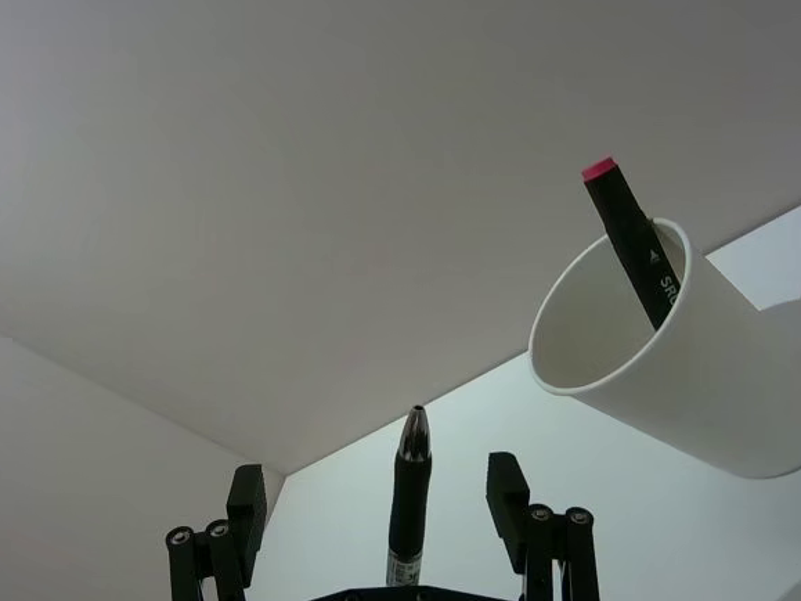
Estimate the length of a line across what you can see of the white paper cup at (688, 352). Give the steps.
Actual span ≈ 7.3 cm
Edge pixels: (651, 436), (723, 275)
Span in the image = √((723 - 651)² + (436 - 275)²) = 176 px
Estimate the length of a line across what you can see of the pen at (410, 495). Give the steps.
Actual span ≈ 1.0 cm
Edge pixels: (393, 494), (426, 497)
Span in the image = √((426 - 393)² + (497 - 494)²) = 33 px
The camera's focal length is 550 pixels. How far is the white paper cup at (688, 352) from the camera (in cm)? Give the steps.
Depth = focal length × actual span / span in the image = 550 × 7.3 / 176 = 22.8 cm
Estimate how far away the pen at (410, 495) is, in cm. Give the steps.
Depth = focal length × actual span / span in the image = 550 × 1.0 / 33 = 16.7 cm
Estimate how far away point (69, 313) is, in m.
0.683
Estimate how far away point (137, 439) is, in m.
0.772
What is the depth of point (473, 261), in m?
0.426
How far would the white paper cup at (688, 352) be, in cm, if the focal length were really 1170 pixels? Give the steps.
Depth = focal length × actual span / span in the image = 1170 × 7.3 / 176 = 48.5 cm
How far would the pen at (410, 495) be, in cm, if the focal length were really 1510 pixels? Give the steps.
Depth = focal length × actual span / span in the image = 1510 × 1.0 / 33 = 45.8 cm
